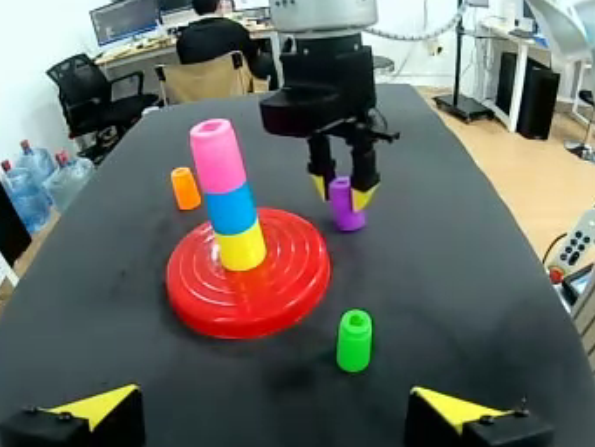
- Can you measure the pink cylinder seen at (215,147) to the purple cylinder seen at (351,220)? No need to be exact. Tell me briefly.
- roughly 194 mm
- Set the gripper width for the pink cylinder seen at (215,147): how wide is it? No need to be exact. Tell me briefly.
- The pink cylinder seen at (215,147): about 39 mm.
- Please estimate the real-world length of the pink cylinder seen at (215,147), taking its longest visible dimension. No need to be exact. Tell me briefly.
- About 61 mm, I think.
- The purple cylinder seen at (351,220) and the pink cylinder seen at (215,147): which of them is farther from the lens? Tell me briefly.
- The purple cylinder is farther.
